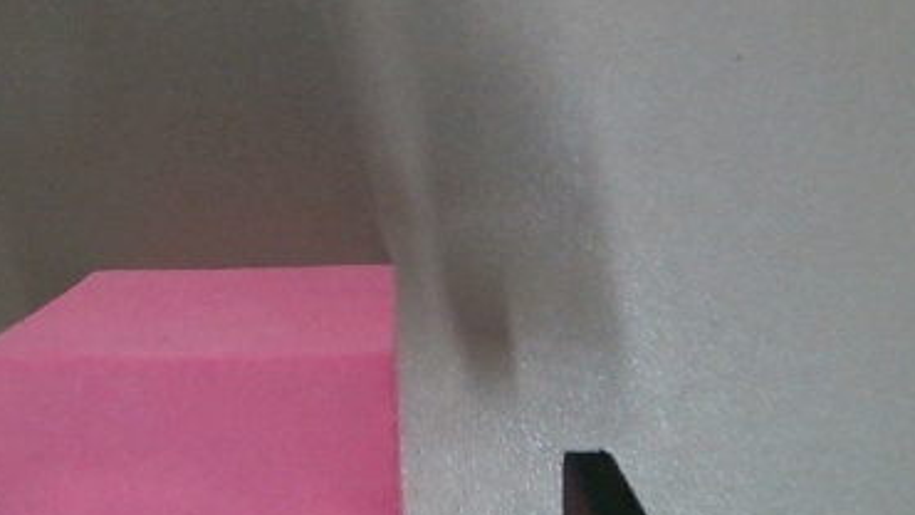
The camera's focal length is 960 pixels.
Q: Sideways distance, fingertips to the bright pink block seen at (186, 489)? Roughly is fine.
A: 0.01 m to the left, more or less.
